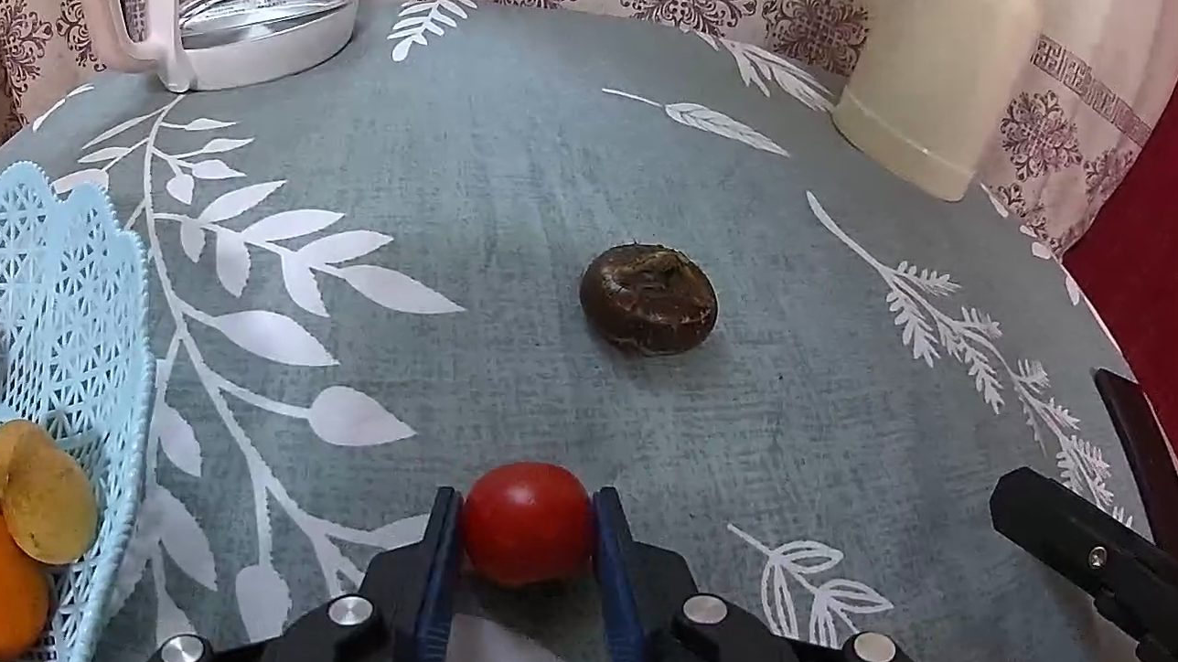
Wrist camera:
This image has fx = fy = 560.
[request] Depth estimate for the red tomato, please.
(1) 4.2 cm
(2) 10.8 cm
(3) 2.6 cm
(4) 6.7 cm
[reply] (2)
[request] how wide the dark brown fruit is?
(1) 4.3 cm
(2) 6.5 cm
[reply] (1)
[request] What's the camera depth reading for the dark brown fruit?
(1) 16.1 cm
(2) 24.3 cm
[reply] (1)
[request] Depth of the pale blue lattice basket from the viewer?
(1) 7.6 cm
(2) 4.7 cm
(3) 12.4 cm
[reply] (3)
